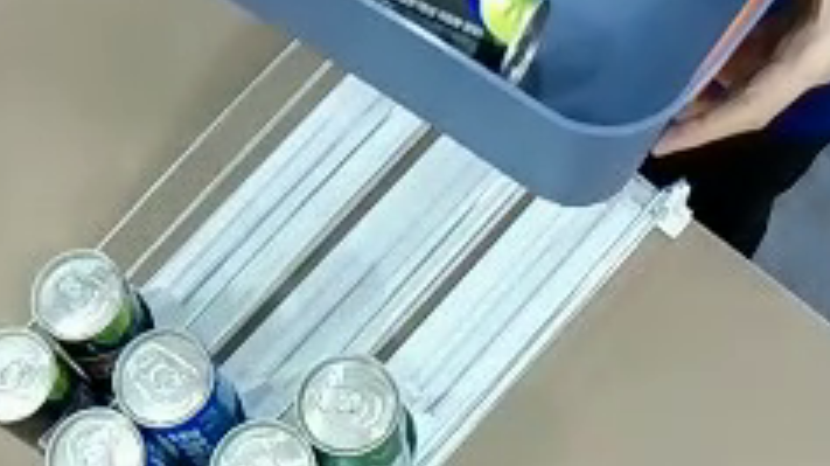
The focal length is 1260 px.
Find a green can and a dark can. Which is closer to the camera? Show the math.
Green can: at (355, 411), depth ≈ 60.6 cm
Dark can: at (478, 8), depth ≈ 50.2 cm
Depths: 50.2 < 60.6
Closer: dark can
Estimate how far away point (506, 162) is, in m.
0.533
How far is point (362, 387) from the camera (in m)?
0.610
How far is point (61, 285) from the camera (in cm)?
67.0
